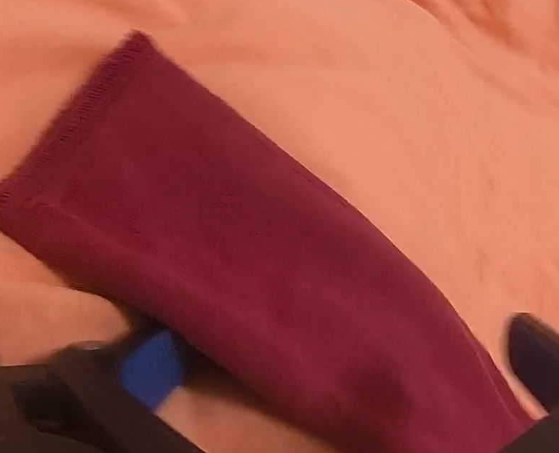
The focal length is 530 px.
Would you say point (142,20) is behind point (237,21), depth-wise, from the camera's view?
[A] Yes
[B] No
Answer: B
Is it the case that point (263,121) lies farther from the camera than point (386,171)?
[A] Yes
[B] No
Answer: B
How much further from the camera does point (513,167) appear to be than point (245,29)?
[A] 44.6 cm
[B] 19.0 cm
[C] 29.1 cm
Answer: B
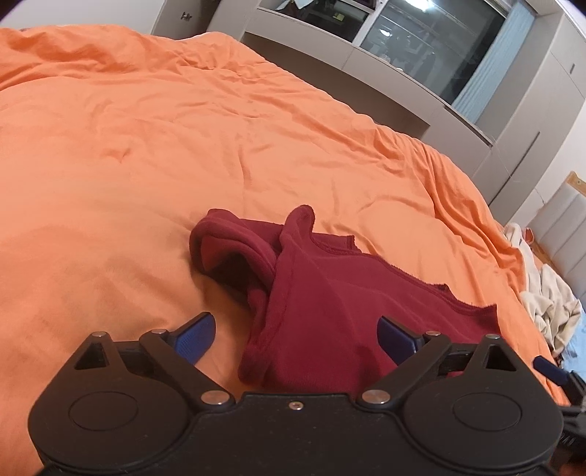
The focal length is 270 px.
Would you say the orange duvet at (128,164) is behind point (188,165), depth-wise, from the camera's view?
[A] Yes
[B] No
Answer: B
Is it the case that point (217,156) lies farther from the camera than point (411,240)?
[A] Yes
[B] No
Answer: B
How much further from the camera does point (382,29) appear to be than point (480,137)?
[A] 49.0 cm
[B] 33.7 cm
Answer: B
